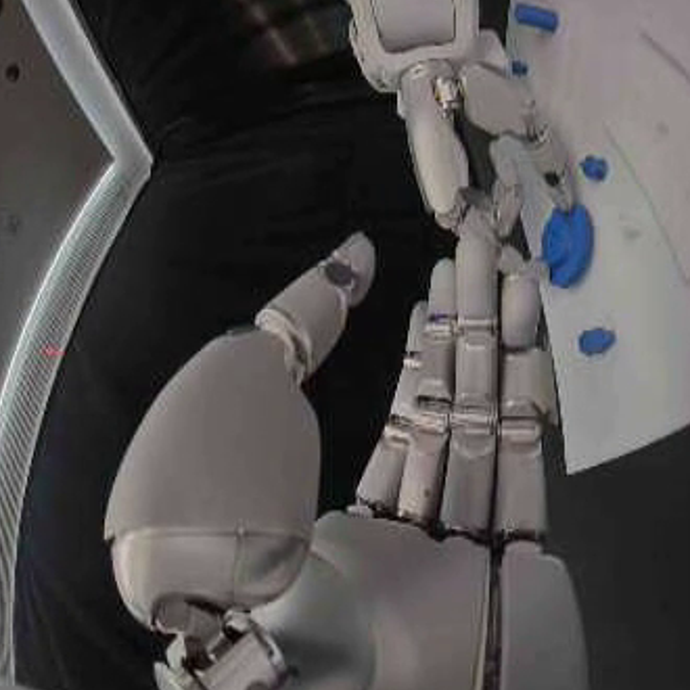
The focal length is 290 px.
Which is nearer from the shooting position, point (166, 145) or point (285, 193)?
point (285, 193)

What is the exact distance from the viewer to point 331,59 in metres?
1.048

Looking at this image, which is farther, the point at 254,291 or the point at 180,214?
the point at 180,214

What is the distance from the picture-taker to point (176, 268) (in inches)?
39.64

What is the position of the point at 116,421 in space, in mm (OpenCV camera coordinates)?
(-821, 217, 803)

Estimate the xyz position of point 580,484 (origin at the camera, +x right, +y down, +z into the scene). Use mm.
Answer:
(203, 95, 183)

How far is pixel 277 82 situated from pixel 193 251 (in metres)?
0.794

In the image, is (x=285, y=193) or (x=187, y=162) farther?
(x=187, y=162)

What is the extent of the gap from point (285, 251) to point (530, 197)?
76.2 centimetres

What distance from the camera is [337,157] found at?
3.433ft

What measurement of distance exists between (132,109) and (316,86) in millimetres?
1195

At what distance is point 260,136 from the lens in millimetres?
1264

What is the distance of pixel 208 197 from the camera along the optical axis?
1152 millimetres

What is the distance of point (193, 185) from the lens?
1236mm

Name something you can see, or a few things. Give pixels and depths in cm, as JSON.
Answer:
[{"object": "gear", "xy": [565, 243], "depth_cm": 18.6}]

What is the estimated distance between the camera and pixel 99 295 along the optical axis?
111.3 centimetres

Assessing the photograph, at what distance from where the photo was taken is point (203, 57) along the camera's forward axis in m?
1.025

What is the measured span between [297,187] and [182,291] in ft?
1.778
